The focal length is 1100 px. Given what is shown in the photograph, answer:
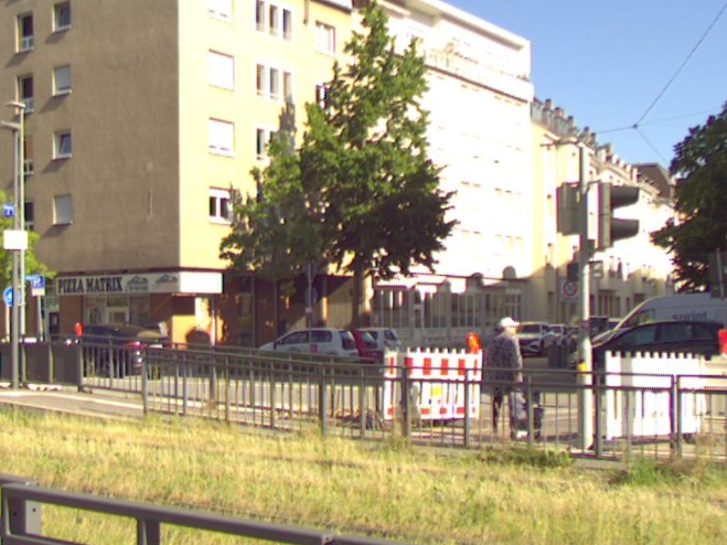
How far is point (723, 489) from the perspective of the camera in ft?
34.0

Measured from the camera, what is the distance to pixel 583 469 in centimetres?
1146

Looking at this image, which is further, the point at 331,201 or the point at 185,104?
the point at 331,201

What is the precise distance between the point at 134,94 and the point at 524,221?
3591 centimetres

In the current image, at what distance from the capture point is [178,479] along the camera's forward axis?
1007cm

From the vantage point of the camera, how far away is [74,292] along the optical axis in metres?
45.2

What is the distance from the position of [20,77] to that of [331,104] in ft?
45.2

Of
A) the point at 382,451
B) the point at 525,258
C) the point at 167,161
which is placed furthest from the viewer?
the point at 525,258

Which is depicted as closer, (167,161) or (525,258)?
(167,161)

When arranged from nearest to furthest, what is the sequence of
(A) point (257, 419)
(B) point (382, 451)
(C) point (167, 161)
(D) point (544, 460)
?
(D) point (544, 460)
(B) point (382, 451)
(A) point (257, 419)
(C) point (167, 161)

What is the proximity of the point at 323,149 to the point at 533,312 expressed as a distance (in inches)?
1320

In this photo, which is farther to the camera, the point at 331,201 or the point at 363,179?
the point at 331,201

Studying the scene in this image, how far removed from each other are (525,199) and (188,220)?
35.6 meters

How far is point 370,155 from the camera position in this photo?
139 feet

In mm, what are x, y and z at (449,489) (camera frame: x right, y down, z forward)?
(719, 1841, 9929)

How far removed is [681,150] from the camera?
192 ft

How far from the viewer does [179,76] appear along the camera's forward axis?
42.7 metres

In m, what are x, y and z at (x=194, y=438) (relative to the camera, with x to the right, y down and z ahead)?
(-2.04, 1.96, 13.21)

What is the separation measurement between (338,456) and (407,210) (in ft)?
107

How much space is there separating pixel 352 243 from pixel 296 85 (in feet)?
27.6

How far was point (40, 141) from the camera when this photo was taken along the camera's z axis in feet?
152

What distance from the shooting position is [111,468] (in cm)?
1080

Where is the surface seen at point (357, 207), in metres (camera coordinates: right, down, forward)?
(-0.34, -2.56, 46.19)
